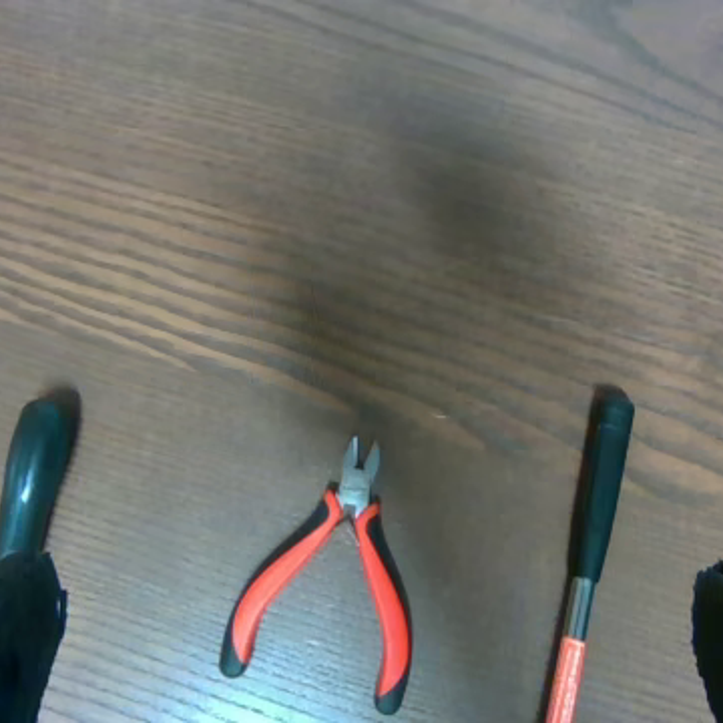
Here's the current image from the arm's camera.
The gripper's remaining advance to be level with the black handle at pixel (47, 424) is 15.8cm.
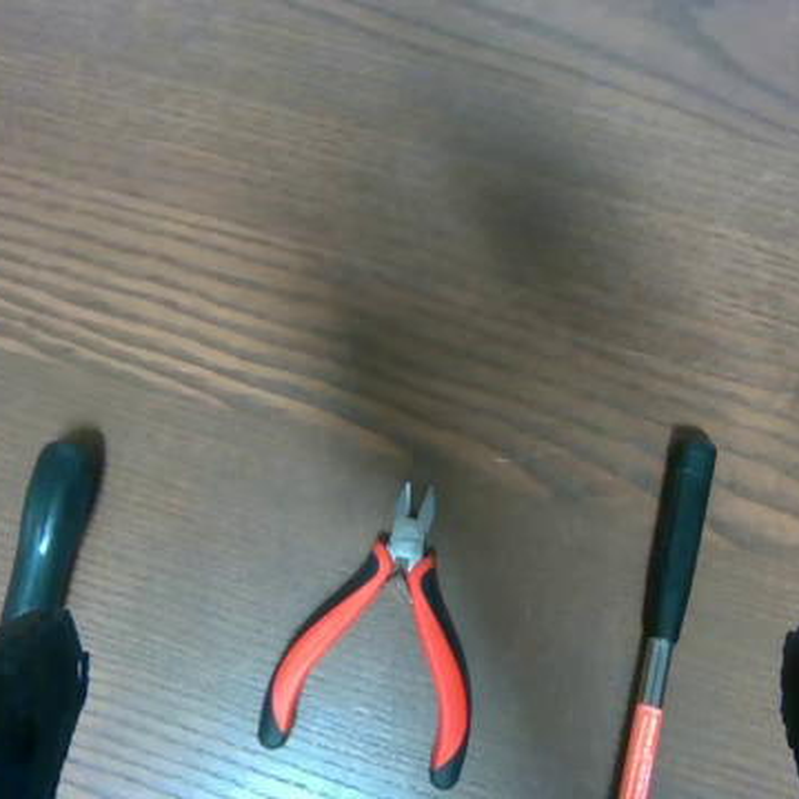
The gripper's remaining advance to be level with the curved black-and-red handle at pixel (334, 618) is 13.5cm.
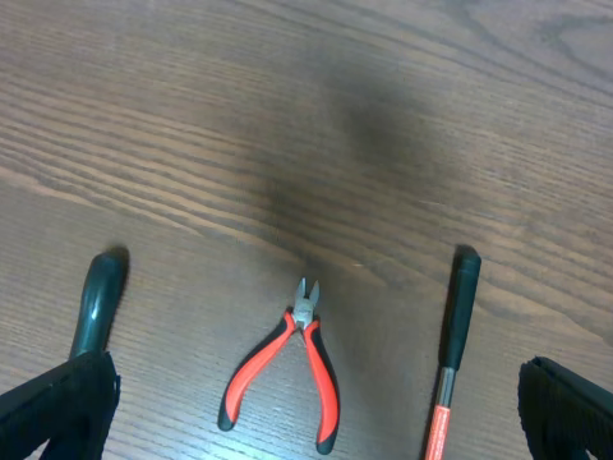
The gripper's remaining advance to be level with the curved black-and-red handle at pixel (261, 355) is 13.5cm.
